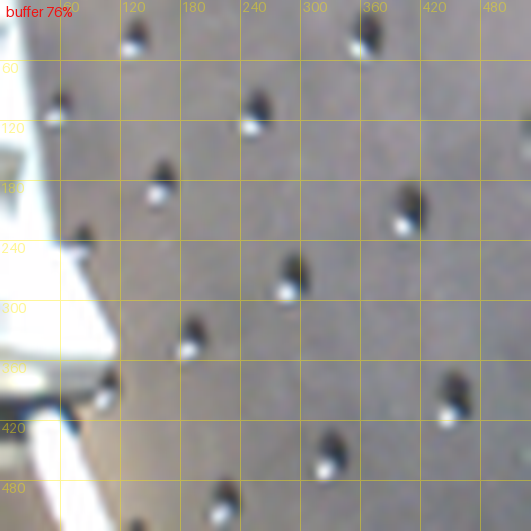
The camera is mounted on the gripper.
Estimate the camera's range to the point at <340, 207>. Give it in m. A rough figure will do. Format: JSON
{"answer_m": 0.16}
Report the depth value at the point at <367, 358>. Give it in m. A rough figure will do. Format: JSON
{"answer_m": 0.16}
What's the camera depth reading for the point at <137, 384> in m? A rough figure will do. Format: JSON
{"answer_m": 0.19}
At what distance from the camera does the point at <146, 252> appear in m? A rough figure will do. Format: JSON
{"answer_m": 0.19}
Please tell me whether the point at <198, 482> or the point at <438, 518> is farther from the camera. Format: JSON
{"answer": "point at <198, 482>"}
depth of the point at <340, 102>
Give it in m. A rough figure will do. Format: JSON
{"answer_m": 0.16}
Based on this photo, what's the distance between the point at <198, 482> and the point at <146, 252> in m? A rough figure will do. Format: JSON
{"answer_m": 0.04}
